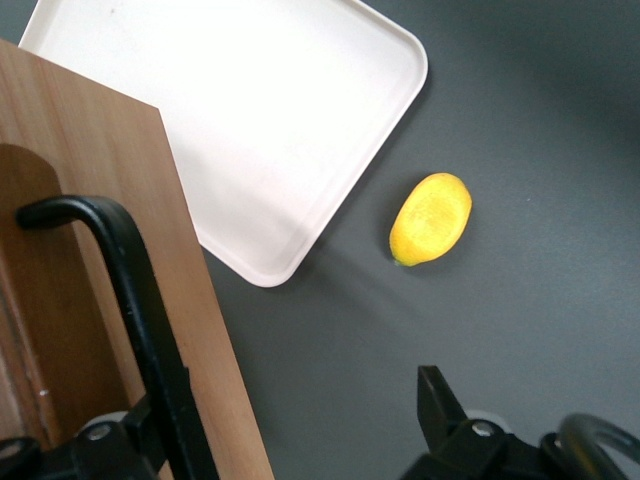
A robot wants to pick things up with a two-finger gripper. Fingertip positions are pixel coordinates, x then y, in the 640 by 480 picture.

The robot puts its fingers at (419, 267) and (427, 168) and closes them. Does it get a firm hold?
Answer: Yes

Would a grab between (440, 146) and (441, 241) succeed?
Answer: No

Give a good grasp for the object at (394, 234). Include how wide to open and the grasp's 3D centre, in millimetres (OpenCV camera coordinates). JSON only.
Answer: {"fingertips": [[392, 200], [466, 241]], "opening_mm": 75, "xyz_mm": [94, -18, 347]}

